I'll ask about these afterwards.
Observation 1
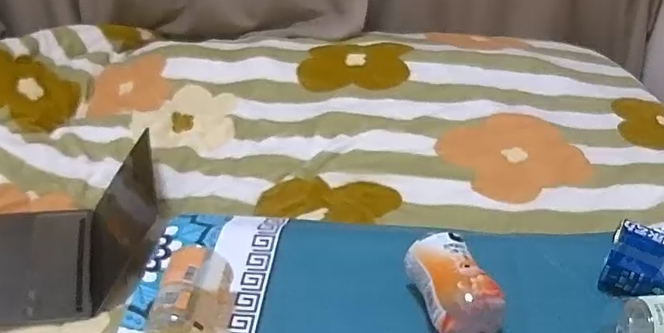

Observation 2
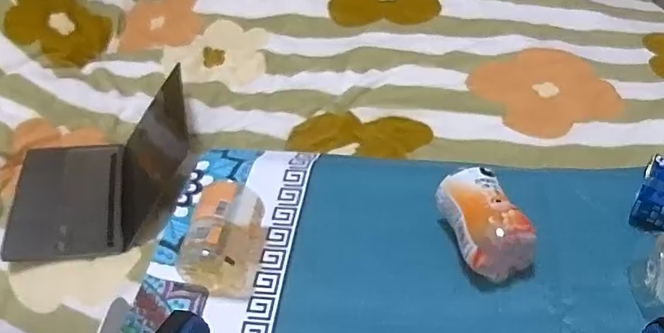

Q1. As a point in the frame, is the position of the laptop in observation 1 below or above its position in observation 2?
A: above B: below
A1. B: below

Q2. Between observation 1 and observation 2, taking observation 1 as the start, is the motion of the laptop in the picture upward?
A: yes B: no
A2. A: yes

